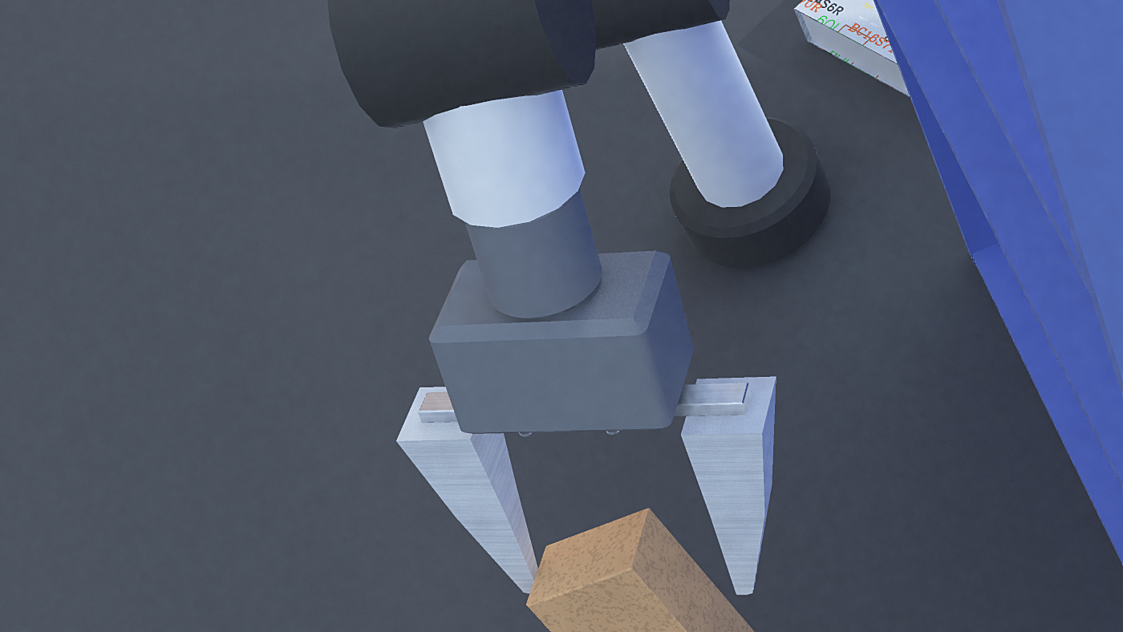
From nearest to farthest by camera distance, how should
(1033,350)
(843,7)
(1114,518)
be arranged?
(1114,518) → (1033,350) → (843,7)

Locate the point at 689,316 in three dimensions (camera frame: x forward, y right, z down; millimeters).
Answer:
(1165, 69, 0)

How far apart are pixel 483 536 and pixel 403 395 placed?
35.9 cm

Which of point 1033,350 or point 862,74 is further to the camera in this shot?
point 862,74

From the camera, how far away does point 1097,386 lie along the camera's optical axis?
0.791 metres

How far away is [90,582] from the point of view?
1214 mm

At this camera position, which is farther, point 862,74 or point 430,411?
point 862,74

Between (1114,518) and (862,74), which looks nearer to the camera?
(1114,518)

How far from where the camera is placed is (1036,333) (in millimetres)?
1063

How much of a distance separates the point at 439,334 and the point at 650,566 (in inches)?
5.51

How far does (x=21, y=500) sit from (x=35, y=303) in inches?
6.07

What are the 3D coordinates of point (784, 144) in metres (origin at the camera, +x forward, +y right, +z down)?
(1.164, 0.121, -0.093)

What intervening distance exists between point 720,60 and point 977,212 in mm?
150

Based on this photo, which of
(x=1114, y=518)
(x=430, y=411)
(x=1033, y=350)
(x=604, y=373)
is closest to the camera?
(x=604, y=373)

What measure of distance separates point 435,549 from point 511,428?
35.8 cm

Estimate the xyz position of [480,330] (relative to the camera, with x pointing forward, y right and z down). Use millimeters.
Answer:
(768, -29, 5)

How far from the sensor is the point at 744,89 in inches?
43.48

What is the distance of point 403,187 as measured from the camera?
1308mm

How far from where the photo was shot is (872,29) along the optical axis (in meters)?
1.199

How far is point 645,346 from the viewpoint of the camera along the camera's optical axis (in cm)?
75.2

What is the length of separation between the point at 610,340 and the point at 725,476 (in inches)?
3.17

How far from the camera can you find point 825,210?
1164mm

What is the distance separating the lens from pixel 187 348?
1.296m
